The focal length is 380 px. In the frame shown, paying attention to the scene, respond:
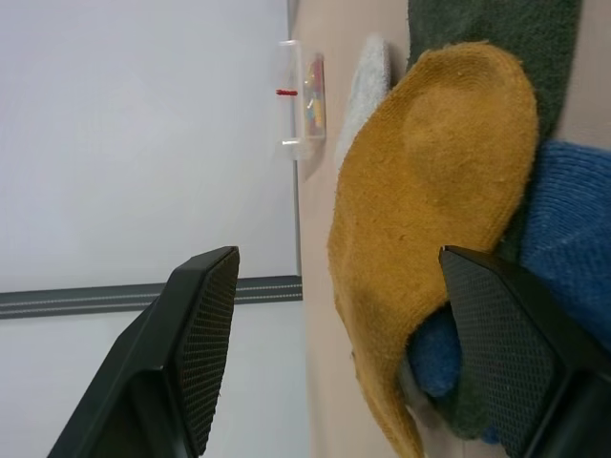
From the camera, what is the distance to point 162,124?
0.648 metres

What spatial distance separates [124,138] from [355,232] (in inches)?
24.56

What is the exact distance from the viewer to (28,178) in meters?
0.647

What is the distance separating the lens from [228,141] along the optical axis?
0.655 meters

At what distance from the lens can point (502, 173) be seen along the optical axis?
8.9cm

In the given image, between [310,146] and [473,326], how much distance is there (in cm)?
31.0

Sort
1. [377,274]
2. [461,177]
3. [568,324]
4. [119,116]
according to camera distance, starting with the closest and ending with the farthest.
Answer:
[568,324], [461,177], [377,274], [119,116]

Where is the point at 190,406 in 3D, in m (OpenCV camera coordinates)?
(-0.020, 0.031, 0.065)

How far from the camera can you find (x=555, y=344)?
61 mm

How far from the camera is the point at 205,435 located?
73 millimetres

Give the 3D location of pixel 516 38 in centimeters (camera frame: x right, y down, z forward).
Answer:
(5.2, -4.8, 9.2)

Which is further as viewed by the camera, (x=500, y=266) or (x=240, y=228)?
(x=240, y=228)

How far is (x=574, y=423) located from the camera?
5.8 centimetres

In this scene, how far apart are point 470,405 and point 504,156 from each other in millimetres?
68

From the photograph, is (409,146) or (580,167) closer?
(580,167)

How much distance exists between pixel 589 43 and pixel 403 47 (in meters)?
0.097

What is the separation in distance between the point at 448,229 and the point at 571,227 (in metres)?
0.033

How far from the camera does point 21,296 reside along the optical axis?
675 millimetres

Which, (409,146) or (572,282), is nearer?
(572,282)

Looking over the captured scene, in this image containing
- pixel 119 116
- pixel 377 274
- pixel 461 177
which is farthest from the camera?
pixel 119 116

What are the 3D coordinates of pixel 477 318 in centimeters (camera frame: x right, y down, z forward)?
(3.8, 2.0, 8.4)

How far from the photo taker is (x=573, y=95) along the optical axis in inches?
3.23

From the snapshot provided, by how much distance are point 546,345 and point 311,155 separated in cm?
34.6
